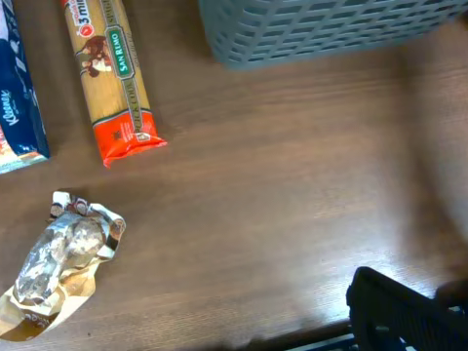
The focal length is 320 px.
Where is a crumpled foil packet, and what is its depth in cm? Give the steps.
Pixel: (66, 255)
Endpoints: (25, 259), (92, 294)
Apparent size = sqrt((92 - 25)**2 + (294 - 259)**2) = 76 px
True size ~ 9.0 cm
Distance from the camera = focal length * true size / apparent size = 320 * 9.0 / 76 = 37.9 cm
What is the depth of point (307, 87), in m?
0.48
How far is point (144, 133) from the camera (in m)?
0.41
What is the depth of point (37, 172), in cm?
43.2
